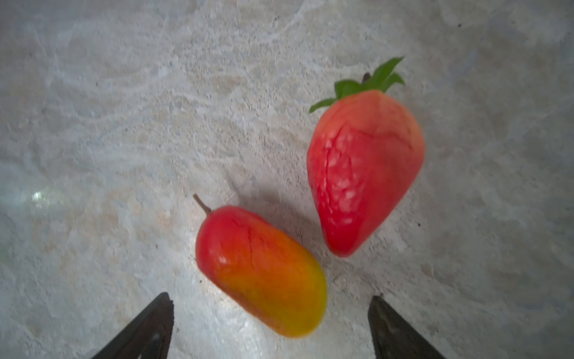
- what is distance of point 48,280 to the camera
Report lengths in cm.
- 15.2 centimeters
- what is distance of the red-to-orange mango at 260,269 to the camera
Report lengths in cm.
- 10.4 centimeters
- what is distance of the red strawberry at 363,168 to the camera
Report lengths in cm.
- 8.5 centimeters
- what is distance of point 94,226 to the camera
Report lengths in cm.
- 15.0 centimeters
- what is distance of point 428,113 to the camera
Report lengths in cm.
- 12.8 centimeters
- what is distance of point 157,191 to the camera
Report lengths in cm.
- 14.6 centimeters
